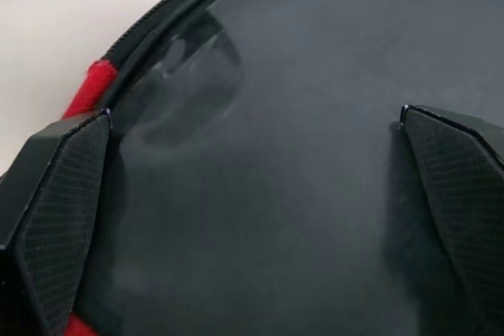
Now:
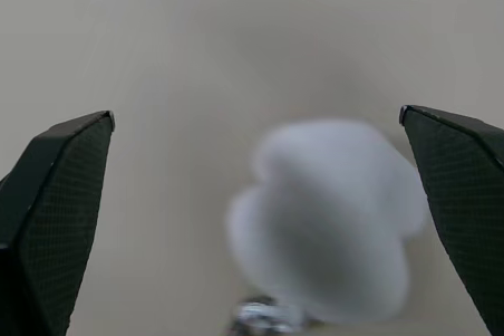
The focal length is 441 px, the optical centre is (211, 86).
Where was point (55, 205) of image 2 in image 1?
on the gripper
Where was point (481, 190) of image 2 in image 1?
on the gripper
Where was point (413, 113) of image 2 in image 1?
on the gripper
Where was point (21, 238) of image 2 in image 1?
on the gripper
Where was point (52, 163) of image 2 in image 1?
on the gripper
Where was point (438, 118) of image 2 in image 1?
on the gripper
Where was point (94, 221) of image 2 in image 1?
on the gripper
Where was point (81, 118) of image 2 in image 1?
on the gripper
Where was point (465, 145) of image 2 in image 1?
on the gripper
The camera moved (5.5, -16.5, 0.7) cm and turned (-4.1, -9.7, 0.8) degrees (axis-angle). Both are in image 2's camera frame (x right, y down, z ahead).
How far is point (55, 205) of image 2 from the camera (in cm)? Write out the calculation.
Match in image 1: it moves with the camera, so can't triangulate
Depth: about 6.9 cm
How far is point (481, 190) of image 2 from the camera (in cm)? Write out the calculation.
Match in image 1: it moves with the camera, so can't triangulate
Depth: about 7.4 cm
